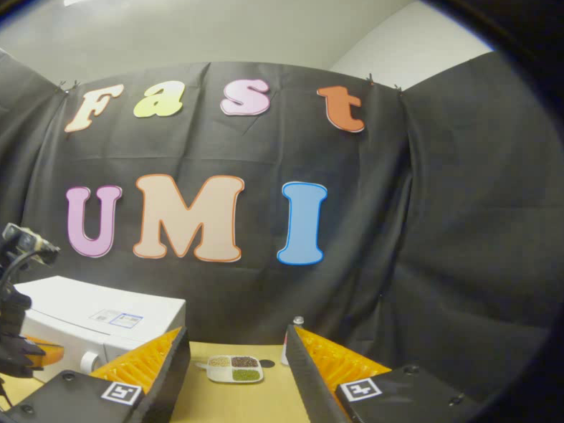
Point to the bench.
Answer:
(243, 421)

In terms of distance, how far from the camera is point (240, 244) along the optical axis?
74.4cm

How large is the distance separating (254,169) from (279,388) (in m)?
0.779

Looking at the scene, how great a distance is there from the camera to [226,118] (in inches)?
31.97

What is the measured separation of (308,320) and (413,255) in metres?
0.472

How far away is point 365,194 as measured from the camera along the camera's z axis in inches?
32.60

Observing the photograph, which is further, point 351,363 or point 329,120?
point 329,120

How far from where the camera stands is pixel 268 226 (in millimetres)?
769

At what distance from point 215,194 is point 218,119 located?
350mm

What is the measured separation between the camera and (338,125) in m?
0.864

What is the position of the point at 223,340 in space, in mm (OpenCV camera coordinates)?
(-190, 520, 674)

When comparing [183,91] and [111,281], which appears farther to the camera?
[183,91]

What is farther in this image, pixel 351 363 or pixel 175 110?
pixel 175 110

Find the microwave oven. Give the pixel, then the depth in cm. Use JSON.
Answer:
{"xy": [99, 317], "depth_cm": 27.4}

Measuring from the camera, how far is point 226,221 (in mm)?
746

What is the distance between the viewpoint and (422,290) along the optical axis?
65.7 cm

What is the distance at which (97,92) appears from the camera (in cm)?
70.2

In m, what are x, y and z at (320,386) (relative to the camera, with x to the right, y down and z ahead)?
(0.021, 0.081, 0.069)

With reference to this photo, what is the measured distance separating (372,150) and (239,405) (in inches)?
41.17
